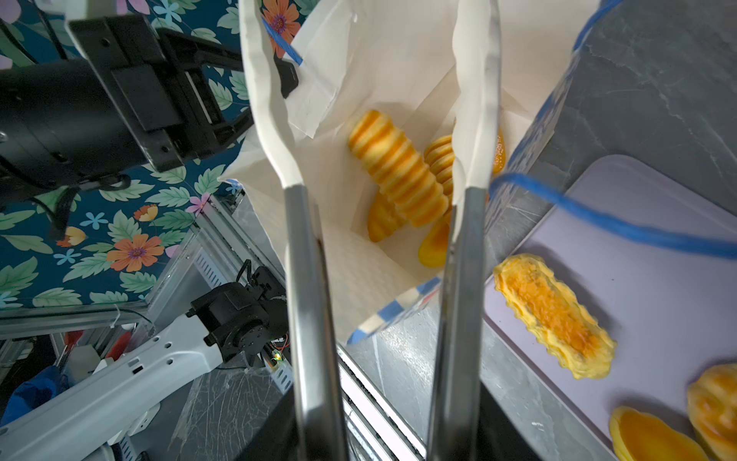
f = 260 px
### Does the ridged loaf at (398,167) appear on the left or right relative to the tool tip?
right

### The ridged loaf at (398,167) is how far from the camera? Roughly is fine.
~10 in

